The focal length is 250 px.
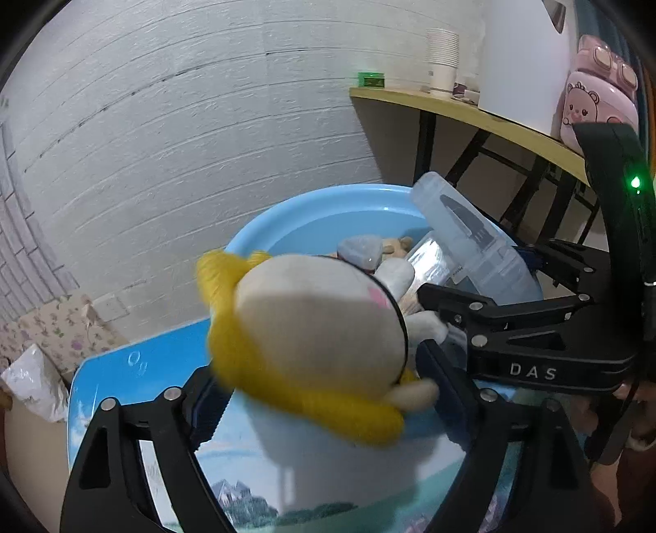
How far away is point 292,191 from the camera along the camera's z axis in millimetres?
621

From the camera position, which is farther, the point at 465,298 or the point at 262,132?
the point at 262,132

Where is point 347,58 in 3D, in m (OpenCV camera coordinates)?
(0.041, -0.508, 0.429)

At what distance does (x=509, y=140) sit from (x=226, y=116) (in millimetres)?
520

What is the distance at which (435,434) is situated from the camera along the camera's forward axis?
0.16m

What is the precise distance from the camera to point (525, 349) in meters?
0.07

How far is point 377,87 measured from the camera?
451 millimetres

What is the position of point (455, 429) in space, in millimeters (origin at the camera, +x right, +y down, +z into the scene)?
(44, 54, 67)

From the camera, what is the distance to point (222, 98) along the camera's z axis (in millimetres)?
399

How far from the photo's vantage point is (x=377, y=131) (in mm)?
595

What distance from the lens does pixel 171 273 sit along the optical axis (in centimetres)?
60.7

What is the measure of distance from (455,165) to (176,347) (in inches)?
25.55

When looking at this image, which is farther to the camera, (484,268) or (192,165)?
(192,165)

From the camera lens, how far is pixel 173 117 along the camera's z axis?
0.38 m

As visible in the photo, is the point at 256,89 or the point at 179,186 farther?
the point at 179,186

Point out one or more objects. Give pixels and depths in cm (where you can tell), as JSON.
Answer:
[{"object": "light blue basin", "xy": [287, 230], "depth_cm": 24.7}, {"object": "yellow shelf", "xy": [472, 115], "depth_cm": 25.0}, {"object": "yellow hood", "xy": [235, 361]}, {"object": "pink bear box", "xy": [594, 99]}]

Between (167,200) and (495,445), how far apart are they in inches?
25.69

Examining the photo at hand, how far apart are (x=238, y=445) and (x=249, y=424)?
21 millimetres
